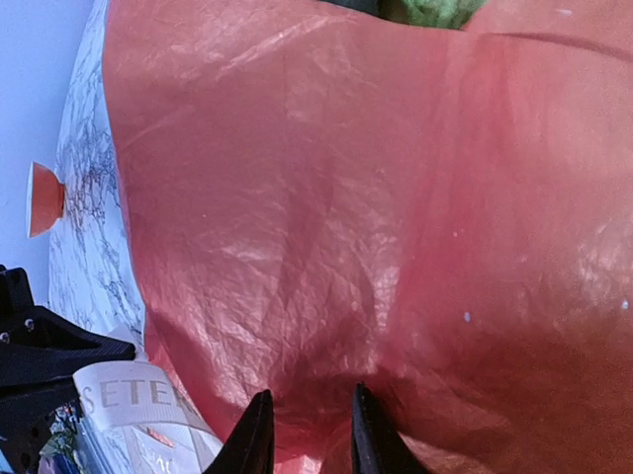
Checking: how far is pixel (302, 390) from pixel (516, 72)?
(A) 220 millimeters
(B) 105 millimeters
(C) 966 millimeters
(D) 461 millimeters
(B) 105 millimeters
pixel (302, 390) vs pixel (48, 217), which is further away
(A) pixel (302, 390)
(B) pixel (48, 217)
(B) pixel (48, 217)
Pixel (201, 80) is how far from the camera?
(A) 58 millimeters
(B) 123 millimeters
(B) 123 millimeters
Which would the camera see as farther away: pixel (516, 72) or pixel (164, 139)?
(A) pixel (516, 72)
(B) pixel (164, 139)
(B) pixel (164, 139)
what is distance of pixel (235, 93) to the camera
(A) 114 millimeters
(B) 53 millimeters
(A) 114 millimeters
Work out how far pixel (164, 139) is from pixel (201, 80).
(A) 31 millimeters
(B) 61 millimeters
(A) 31 millimeters
